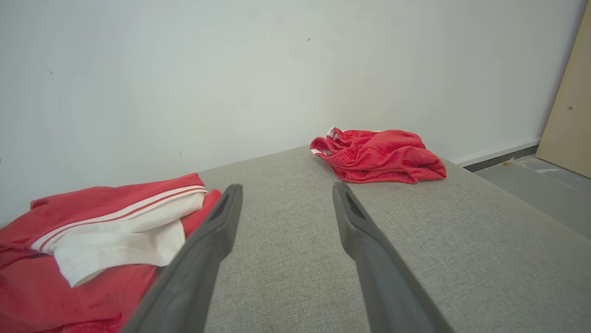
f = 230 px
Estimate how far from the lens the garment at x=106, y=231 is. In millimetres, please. roughly 202 mm
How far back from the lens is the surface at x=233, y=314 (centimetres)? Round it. roughly 19 cm
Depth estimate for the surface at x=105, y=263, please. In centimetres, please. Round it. roughly 17 cm
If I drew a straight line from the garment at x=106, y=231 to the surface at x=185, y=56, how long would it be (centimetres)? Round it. roughly 45 cm
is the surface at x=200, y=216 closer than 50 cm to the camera yes
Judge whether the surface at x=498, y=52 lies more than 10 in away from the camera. yes
